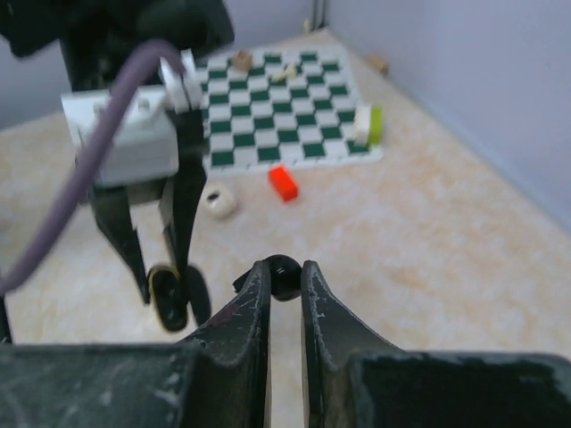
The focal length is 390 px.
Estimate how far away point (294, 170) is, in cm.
61.1
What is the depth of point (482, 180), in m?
0.615
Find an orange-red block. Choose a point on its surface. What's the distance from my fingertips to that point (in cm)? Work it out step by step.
Where the fingertips would meet: pixel (290, 270), depth ~ 14.9 cm
Orange-red block: pixel (280, 178), depth ~ 56.8 cm
Ahead = object depth - fingertip depth = 56.8 - 14.9 = 41.9 cm
Right of the fingertips ~ -2.6 cm
Down from the fingertips ~ -7.6 cm
Straight-line distance = sqrt(ahead**2 + right**2 + down**2) = sqrt(41.9**2 + (-2.6)**2 + (-7.6)**2) = 42.7 cm
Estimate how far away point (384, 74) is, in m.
0.786
